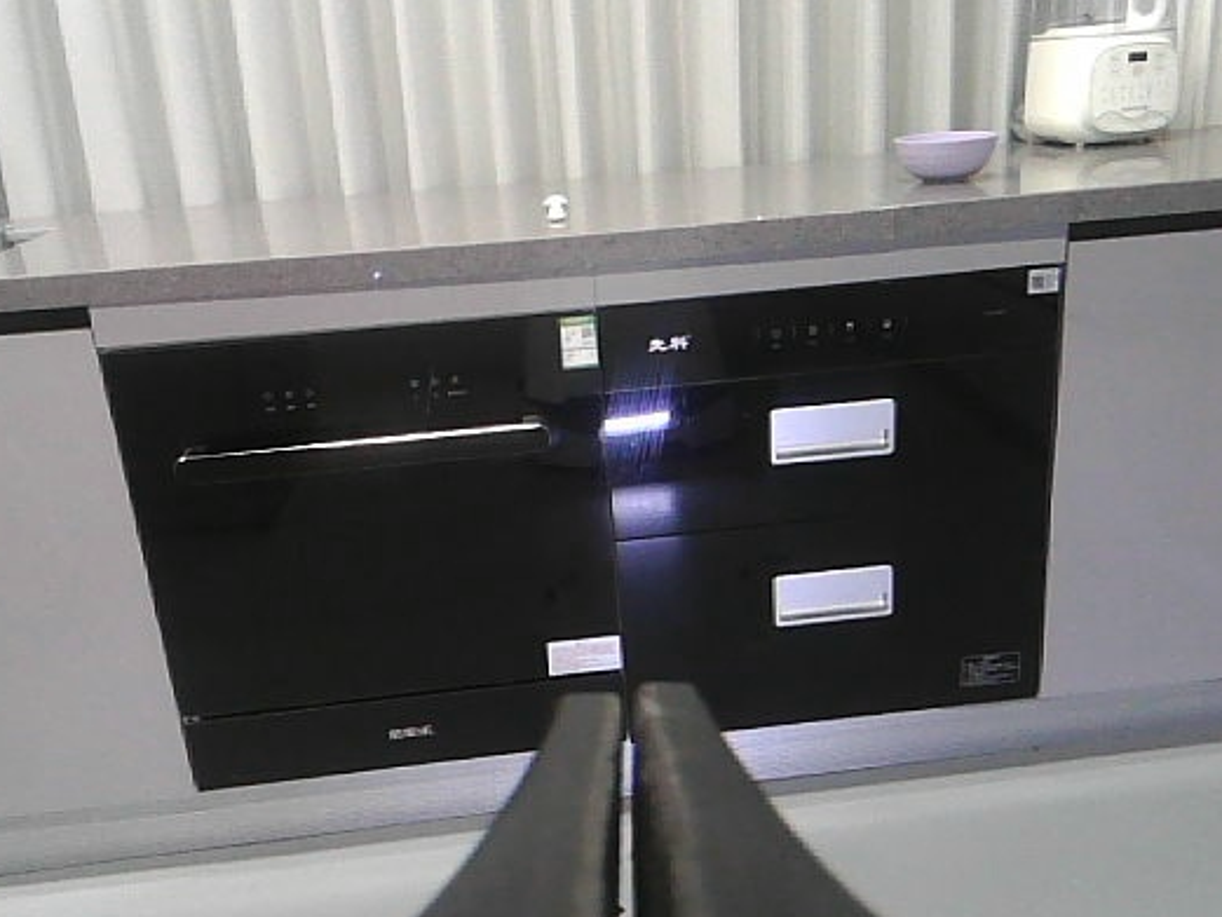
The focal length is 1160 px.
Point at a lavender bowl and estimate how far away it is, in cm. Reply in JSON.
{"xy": [939, 158], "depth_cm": 151.2}
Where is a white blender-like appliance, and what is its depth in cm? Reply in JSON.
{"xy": [1101, 52], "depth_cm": 175.6}
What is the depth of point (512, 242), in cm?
136.1
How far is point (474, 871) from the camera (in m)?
0.080
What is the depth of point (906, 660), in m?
1.626
